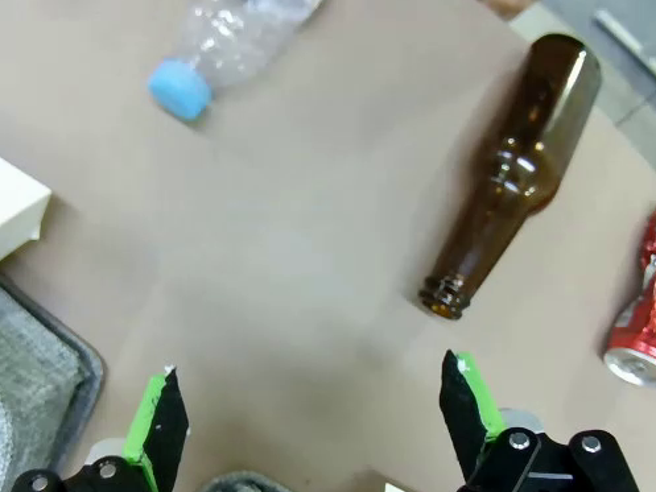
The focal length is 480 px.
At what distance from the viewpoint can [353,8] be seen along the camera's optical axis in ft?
0.938

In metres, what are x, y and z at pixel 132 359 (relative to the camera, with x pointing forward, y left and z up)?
(0.232, 0.101, -0.059)

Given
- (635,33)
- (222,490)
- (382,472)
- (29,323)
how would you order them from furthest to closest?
1. (635,33)
2. (382,472)
3. (222,490)
4. (29,323)

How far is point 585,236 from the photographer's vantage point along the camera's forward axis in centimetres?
29.7

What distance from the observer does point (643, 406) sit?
0.293m

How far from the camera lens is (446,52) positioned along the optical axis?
0.295 meters

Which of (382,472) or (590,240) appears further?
(590,240)

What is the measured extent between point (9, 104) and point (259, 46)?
0.154 meters

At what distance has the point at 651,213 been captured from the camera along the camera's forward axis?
0.315m

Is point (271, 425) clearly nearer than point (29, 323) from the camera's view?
No

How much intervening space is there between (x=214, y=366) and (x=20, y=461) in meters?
0.117

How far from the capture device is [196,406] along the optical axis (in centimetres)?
23.5

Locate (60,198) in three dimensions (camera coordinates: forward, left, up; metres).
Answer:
(0.236, 0.146, 0.027)

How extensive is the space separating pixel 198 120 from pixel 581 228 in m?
0.254

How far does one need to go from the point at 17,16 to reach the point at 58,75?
2.51 inches

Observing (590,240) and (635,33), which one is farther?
(635,33)

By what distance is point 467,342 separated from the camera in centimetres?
27.0

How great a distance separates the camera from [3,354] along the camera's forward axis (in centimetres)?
15.6

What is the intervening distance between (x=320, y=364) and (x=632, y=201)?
0.261 metres

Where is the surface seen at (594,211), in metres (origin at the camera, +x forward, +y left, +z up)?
(0.302, -0.187, 0.025)

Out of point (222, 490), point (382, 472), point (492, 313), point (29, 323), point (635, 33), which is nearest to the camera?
point (29, 323)

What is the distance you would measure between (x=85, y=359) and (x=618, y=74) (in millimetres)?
1858

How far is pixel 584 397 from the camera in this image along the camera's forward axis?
0.925 ft
